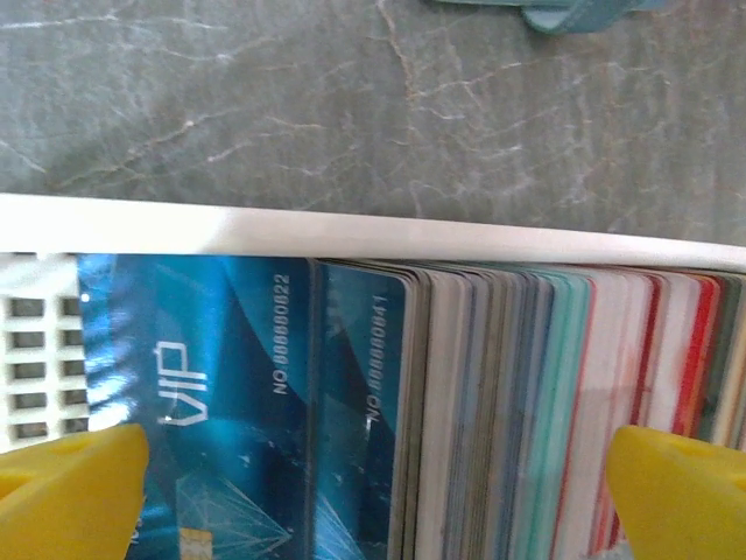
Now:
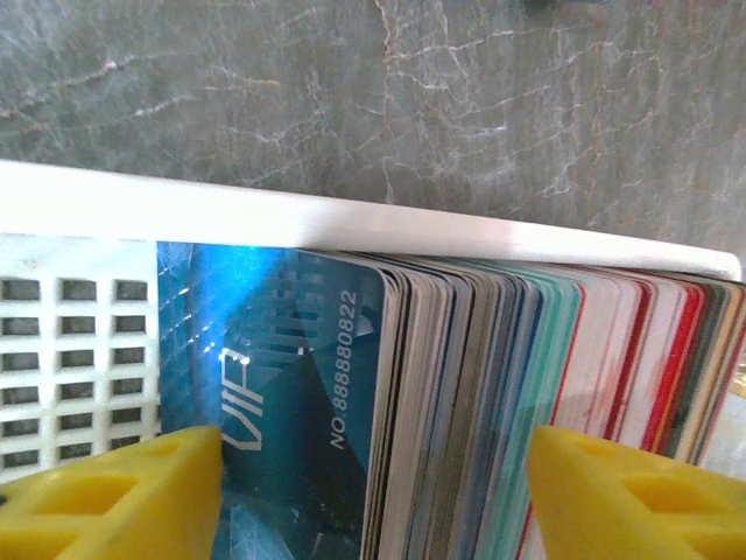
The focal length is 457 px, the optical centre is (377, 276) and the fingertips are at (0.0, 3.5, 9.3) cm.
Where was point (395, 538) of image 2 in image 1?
[435, 502]
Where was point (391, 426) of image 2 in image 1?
[421, 403]
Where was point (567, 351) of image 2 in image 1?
[583, 340]
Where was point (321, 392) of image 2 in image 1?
[358, 374]
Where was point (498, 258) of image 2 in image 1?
[514, 260]
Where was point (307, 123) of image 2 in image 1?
[344, 156]
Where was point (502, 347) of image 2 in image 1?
[522, 334]
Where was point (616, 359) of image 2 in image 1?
[633, 348]
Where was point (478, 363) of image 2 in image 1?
[500, 349]
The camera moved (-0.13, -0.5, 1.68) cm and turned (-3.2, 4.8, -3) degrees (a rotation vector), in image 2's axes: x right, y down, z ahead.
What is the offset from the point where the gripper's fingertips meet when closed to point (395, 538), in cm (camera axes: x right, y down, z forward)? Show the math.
Match in image 1: (435, 502)
Lens distortion: small
With the camera's turn undone = (435, 502) rotated by (3.2, -4.8, 3) degrees = (385, 471)
Disparity in y = 471 - 538 = -67 px
Pixels from centre = 471 - 276 = 195 px
Depth = (focal length * move down - pixels from centre * move ahead) / disparity = (457 * (-0.5) - 195 * 1.68) / (-67) = (-228.5 - 327.6) / (-67) = -556.1 / (-67) = 8.3 cm
Right of the camera = (x - centre x) * depth / focal length = (395 - 377) * 8.3 / 457 = 0.3 cm
Down from the camera = (y - centre y) * depth / focal length = (538 - 276) * 8.3 / 457 = 4.8 cm
From the fingertips = (right, down, depth) - fingertips = (0.3, 4.8, 8.3) - (0.0, 3.5, 9.3) = (0.3, 1.3, -1.0) cm
Is that point where the fingertips would close? yes
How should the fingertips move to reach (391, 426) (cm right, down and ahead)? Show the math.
Match in image 1: (421, 403)
Lens distortion: small
With the camera's turn undone = (421, 403) rotated by (3.2, -4.8, 3) degrees = (376, 377)
Disparity in y = 377 - 426 = -49 px
Pixels from centre = 377 - 276 = 101 px
Depth = (focal length * move down - pixels from centre * move ahead) / disparity = (457 * (-0.5) - 101 * 1.68) / (-49) = (-228.5 - 169.68) / (-49) = -398.18 / (-49) = 8.1 cm
Right of the camera = (x - centre x) * depth / focal length = (391 - 377) * 8.1 / 457 = 0.2 cm
Down from the camera = (y - centre y) * depth / focal length = (426 - 276) * 8.1 / 457 = 2.7 cm
From the fingertips = (right, down, depth) - fingertips = (0.2, 2.7, 8.1) - (0.0, 3.5, 9.3) = (0.2, -0.8, -1.2) cm
Is that point where the fingertips would close? maybe
